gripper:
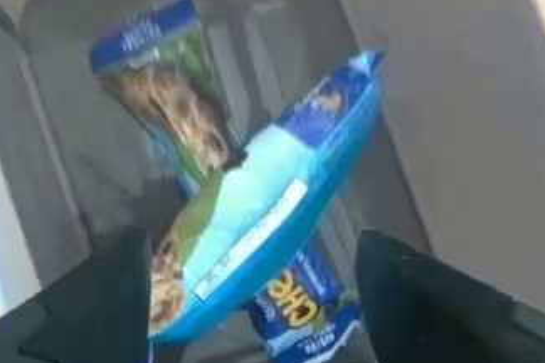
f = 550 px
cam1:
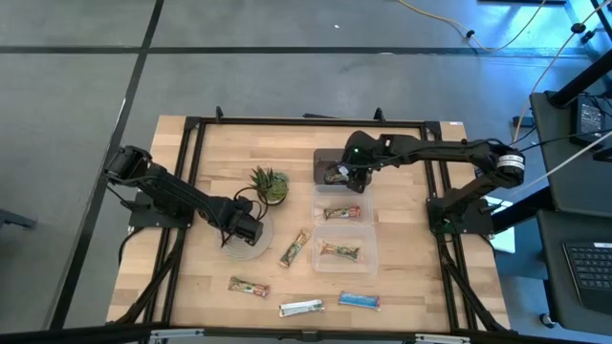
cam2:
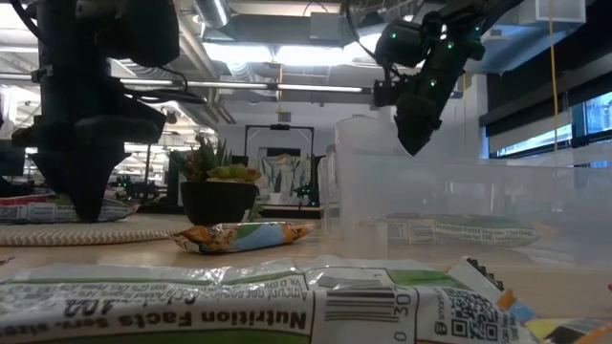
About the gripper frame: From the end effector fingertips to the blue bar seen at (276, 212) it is five centimetres.
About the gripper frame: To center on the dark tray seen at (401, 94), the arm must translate right.
